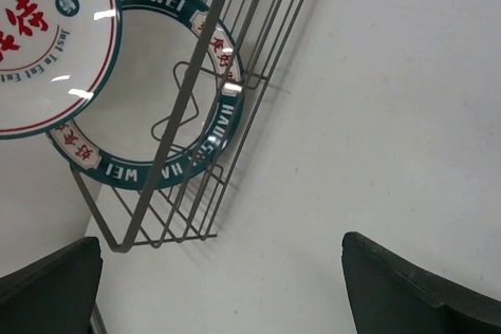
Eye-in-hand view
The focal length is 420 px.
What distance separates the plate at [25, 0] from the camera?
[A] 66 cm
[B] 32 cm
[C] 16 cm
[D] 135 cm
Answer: [B]
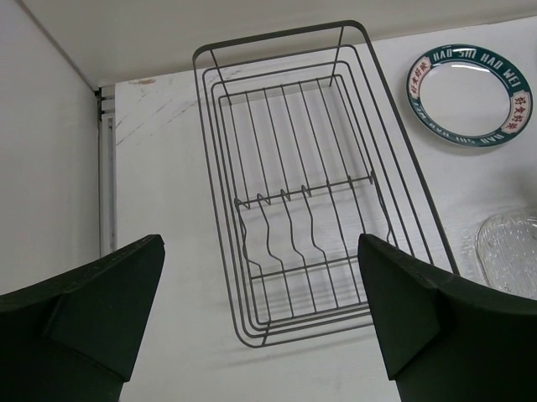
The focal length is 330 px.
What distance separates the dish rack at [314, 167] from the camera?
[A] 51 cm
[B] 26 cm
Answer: [A]
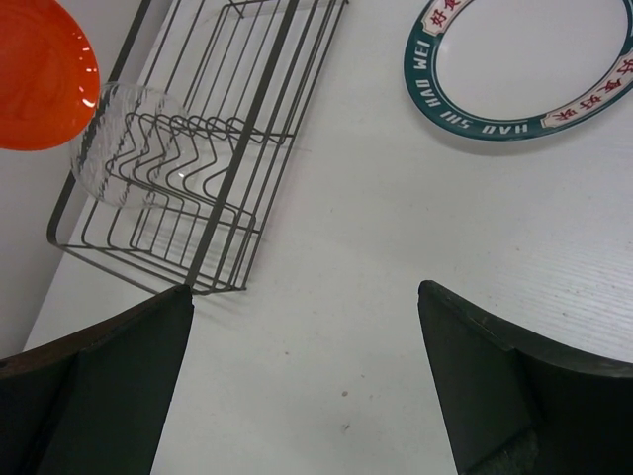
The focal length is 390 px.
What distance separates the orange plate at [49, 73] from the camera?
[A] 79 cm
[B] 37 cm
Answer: [B]
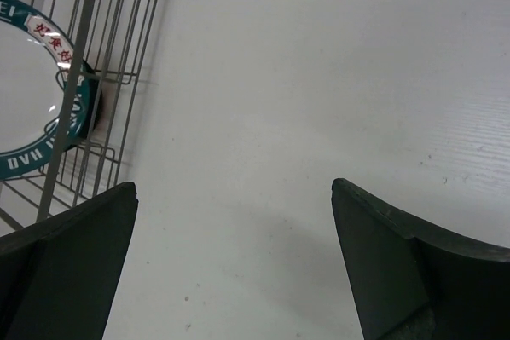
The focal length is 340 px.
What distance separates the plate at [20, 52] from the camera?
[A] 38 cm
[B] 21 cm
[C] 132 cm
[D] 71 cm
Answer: [A]
